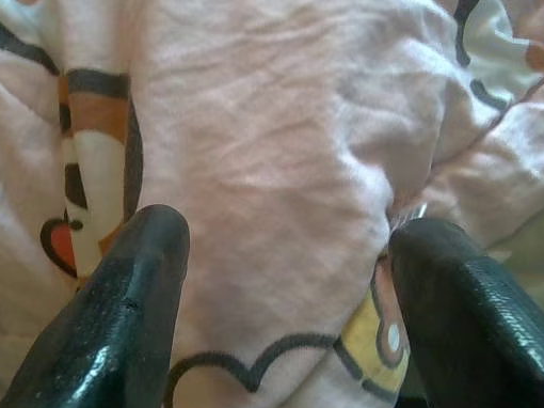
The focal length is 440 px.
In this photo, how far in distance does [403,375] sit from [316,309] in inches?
1.93

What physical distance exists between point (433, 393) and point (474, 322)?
2.3 cm

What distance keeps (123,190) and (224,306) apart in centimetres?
5.8

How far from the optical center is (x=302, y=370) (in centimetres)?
13.8

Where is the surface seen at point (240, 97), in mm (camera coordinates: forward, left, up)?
(150, 11, 36)

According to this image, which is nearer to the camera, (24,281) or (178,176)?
(178,176)

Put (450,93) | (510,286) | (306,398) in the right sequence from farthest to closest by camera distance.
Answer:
(450,93), (306,398), (510,286)

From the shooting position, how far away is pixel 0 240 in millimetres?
184

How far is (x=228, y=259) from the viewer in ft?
0.461

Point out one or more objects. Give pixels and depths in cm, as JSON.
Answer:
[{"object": "pink blanket", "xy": [267, 116], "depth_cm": 14.7}]

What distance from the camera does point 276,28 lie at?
15.6cm

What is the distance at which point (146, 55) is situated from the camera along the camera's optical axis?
0.158 metres

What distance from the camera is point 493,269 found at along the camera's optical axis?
73mm

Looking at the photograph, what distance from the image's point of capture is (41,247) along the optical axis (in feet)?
0.609

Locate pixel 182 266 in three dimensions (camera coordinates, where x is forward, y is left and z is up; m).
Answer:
(0.108, 0.022, -0.016)

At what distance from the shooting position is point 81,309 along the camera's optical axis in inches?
2.52

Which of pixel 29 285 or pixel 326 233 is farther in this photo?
pixel 29 285
